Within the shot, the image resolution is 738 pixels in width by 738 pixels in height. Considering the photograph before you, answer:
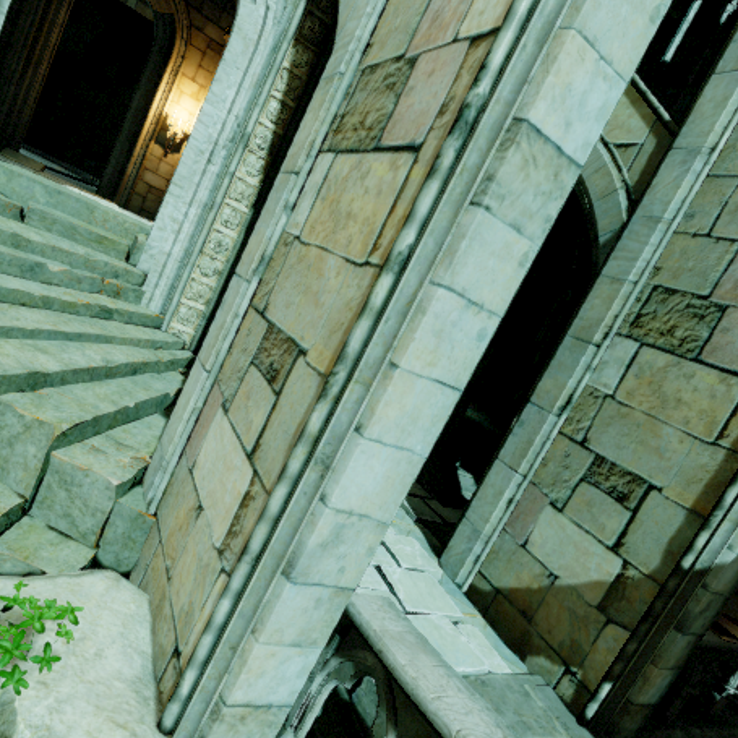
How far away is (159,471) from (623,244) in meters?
5.91

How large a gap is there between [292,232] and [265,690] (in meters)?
3.07

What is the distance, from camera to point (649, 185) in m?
6.59

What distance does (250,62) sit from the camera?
22.5ft

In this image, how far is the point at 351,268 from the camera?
3034 mm

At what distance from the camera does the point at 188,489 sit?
4044mm

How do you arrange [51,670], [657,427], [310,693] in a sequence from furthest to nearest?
1. [657,427]
2. [310,693]
3. [51,670]

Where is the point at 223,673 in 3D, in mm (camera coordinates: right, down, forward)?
(-838, 1727, 2924)

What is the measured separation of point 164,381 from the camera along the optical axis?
21.1 feet

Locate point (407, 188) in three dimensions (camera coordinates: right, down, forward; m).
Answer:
(0.20, -0.97, 2.80)

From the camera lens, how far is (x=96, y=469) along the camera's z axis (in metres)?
4.34

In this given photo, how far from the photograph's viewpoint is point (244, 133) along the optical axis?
6933 millimetres

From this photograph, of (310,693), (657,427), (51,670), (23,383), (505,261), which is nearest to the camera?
(505,261)

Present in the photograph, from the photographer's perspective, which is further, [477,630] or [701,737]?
[701,737]

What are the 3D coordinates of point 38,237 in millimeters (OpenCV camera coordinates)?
(-4129, -1640, 6109)

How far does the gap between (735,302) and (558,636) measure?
3.90 metres

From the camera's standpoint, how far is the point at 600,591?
5621mm

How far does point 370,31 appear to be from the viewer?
391 cm

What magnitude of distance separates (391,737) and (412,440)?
151 centimetres

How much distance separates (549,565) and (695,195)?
4.50 metres

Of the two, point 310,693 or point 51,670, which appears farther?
point 310,693

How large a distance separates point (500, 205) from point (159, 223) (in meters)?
6.13

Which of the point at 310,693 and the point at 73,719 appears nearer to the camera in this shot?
the point at 73,719
